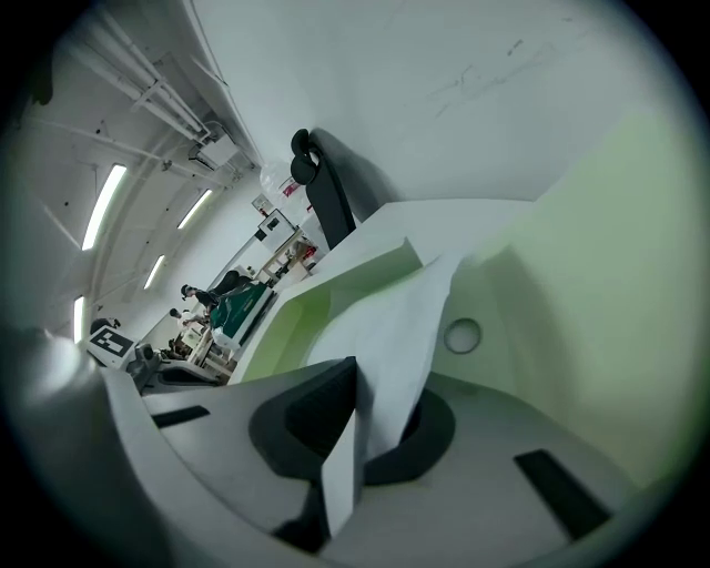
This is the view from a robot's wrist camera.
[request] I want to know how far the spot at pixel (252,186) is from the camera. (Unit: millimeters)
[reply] 4964
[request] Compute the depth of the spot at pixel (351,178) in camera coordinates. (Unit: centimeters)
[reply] 64.1
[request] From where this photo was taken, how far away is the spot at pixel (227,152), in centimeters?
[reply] 253.5
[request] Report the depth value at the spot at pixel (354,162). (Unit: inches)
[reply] 20.5
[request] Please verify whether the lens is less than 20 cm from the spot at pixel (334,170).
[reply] Nope
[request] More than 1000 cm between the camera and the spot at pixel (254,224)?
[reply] Nope
